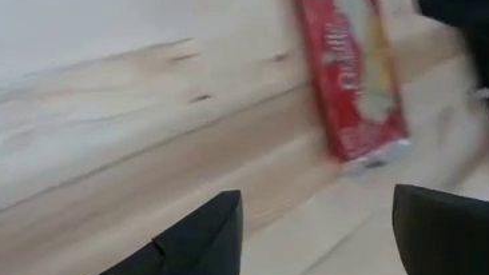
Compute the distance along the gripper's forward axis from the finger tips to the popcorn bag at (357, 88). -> 268 mm
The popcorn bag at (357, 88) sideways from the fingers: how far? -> right 59 mm
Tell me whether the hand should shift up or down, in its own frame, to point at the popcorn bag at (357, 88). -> down
